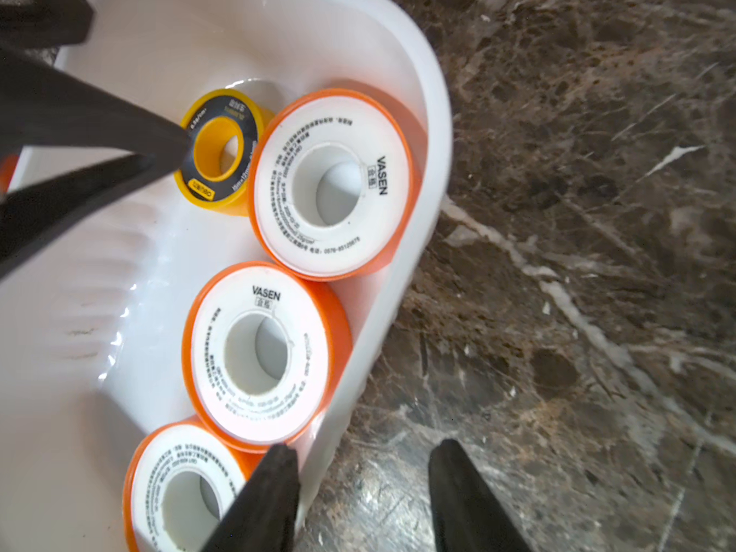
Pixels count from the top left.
### Quick check: is the yellow spool on the right side of the gripper?
no

### Which direction should the gripper move sideways to line up with the sealing tape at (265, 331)?
left

### Considering only the image's vertical axis, to reach the sealing tape, which way does the yellow spool need to move?
down

### would the gripper's fingertips end up short of the sealing tape after going 30 mm forward?
yes

